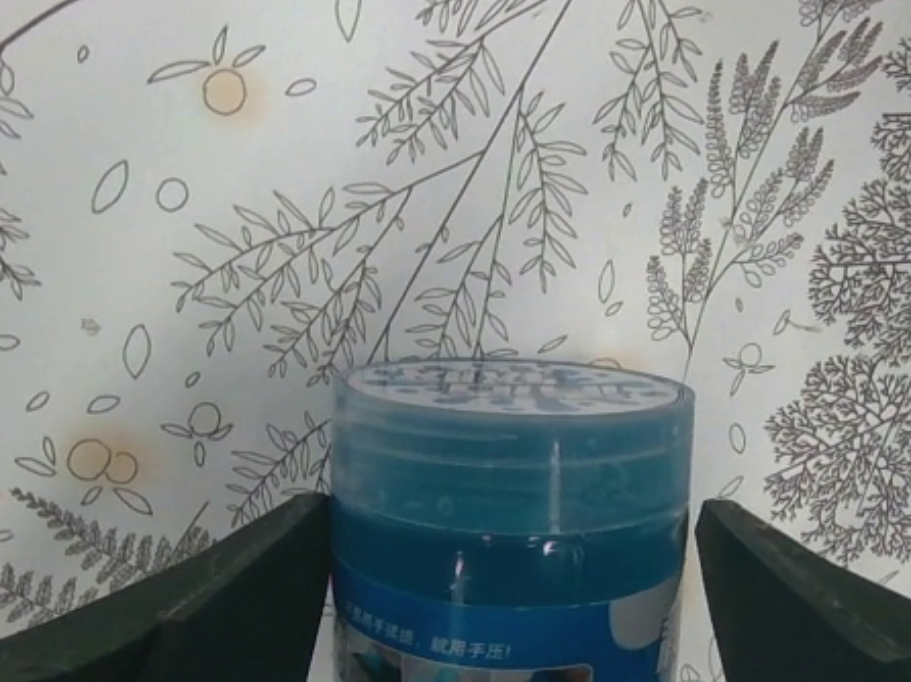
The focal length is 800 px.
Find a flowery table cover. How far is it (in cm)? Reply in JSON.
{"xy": [844, 174], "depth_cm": 18.5}
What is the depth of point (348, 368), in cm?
17.0
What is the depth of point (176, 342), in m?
0.162
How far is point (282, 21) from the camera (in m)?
0.154
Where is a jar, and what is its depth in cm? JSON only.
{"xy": [511, 521], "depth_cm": 11.7}
